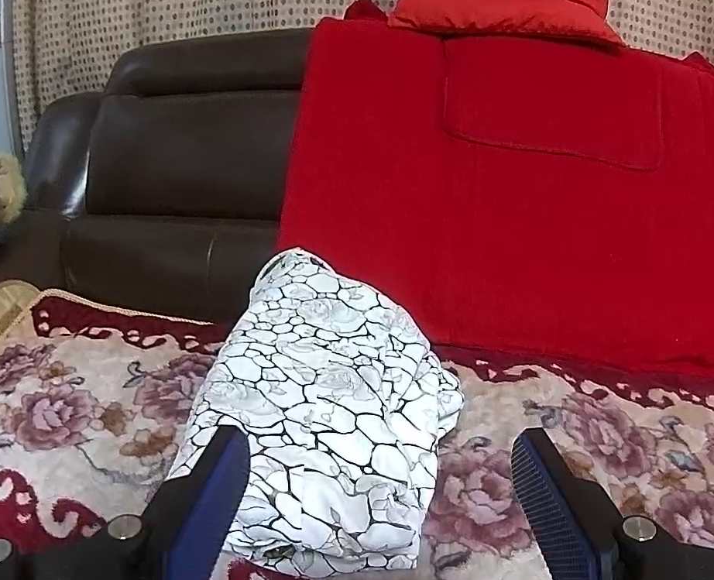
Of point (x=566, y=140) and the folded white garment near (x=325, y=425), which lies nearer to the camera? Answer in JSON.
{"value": "folded white garment near (x=325, y=425)"}
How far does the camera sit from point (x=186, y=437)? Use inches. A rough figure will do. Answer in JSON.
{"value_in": 14}
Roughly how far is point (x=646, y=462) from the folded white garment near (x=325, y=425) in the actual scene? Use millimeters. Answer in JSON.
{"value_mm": 361}
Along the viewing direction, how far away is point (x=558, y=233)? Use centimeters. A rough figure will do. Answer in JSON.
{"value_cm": 66}
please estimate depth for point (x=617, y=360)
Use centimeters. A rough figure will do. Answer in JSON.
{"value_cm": 63}
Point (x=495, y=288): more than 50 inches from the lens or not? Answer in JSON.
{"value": false}
